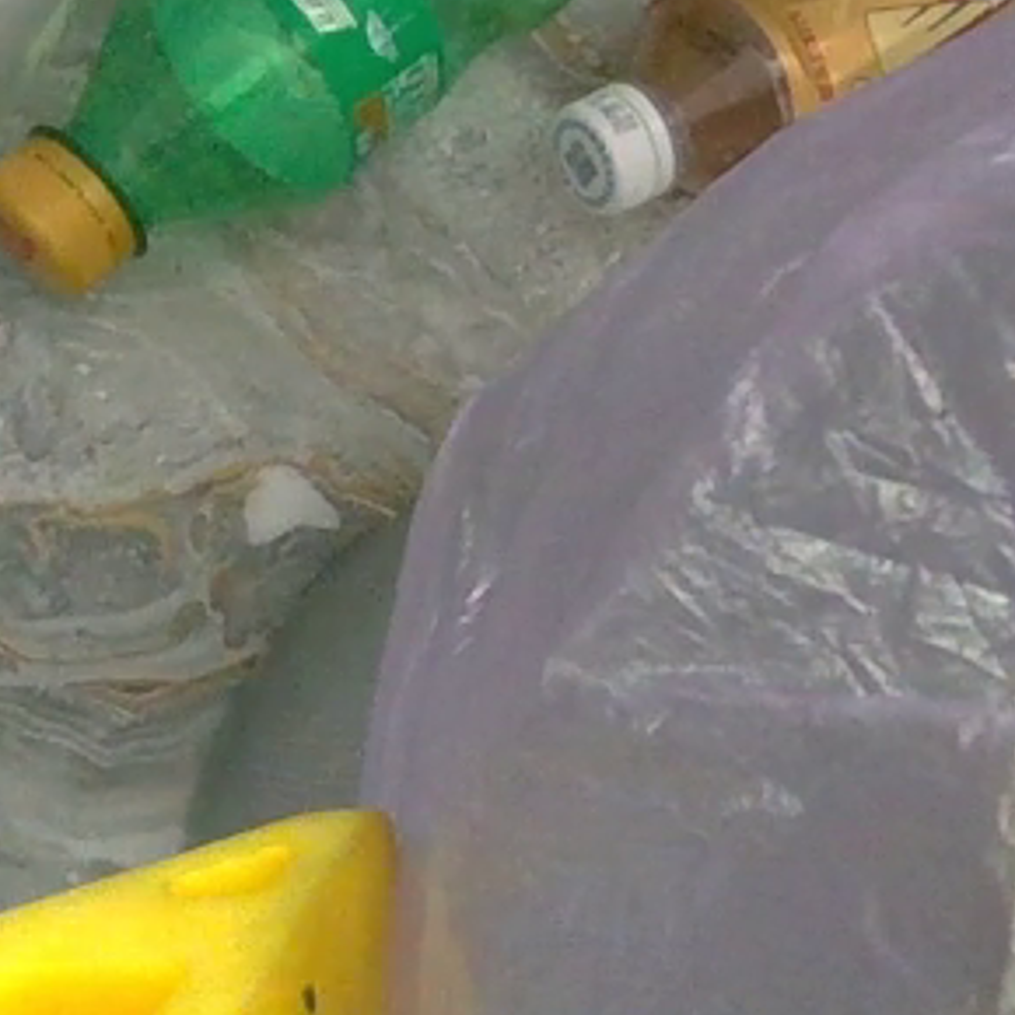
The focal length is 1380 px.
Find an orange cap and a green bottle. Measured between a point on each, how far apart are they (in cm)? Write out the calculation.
Orange cap: at (57, 222), depth: about 26.6 cm
Green bottle: at (285, 40), depth: about 28.0 cm
Offset across the image: about 5.6 cm
Depth offset = 28.0 - 26.6 = 1.4 cm
Distance = sqrt(offset across the image^2 + depth offset^2) = sqrt(5.6^2 + 1.4^2) = 5.8 cm
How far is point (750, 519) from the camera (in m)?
0.07
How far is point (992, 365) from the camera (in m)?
0.07
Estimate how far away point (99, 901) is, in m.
0.08
